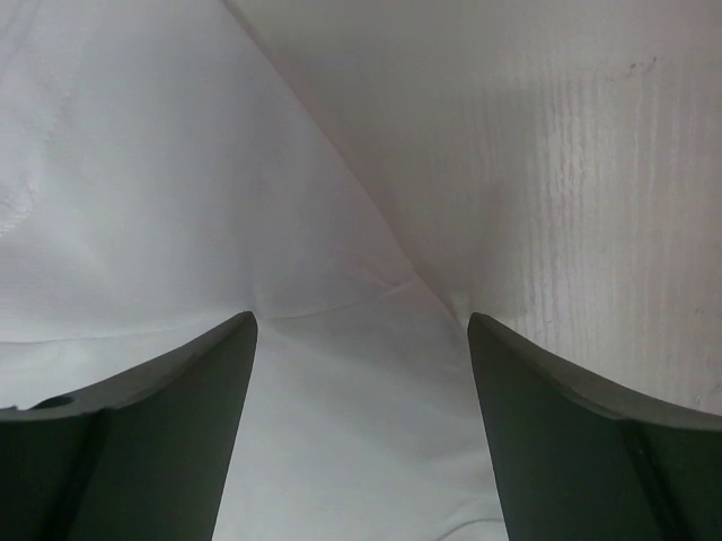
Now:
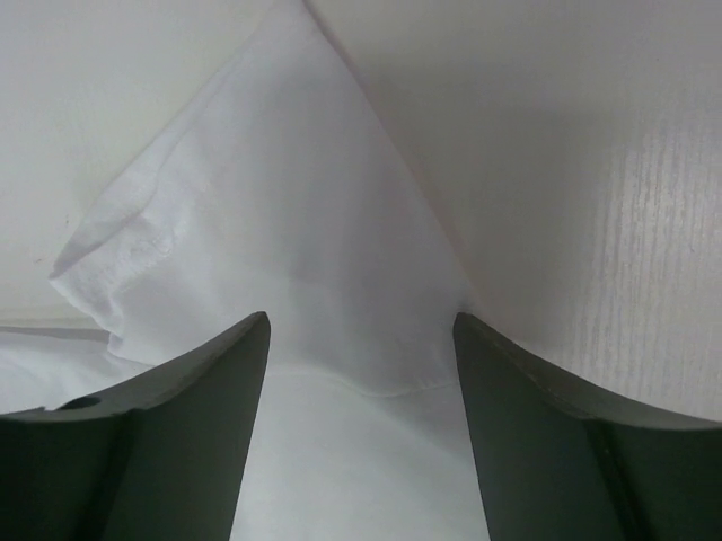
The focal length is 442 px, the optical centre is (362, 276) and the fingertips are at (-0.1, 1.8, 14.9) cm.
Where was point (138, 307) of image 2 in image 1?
[4, 281]
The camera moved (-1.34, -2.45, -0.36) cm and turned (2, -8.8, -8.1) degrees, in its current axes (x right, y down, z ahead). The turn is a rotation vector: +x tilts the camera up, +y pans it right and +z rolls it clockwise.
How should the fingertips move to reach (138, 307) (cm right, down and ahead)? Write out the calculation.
In image 1: (4, 281)
Lens distortion: small
Without the rotation = (4, 281) rotated by (-2, 8.8, 8.1) degrees = (106, 254)
Shift in y = 254 − 307 = -53 px
Pixels from centre = 254 − 276 = -22 px
Depth = (focal length × move down − pixels from centre × move ahead) ÷ shift = (442 × (-2.45) − (-22) × (-0.36)) ÷ (-53) = (-1082.9 − 7.92) ÷ (-53) = -1090.82 ÷ (-53) = 20.6 cm
Right of the camera = (x − centre x) × depth ÷ focal length = (138 − 362) × 20.6 ÷ 442 = -10.4 cm
Down from the camera = (y − centre y) × depth ÷ focal length = (307 − 276) × 20.6 ÷ 442 = 1.4 cm
From the fingertips = (right, down, depth) − fingertips = (-10.4, 1.4, 20.6) − (-0.1, 1.8, 14.9) = (-10.3, -0.4, 5.7) cm
Would the fingertips close on that exact spot? no
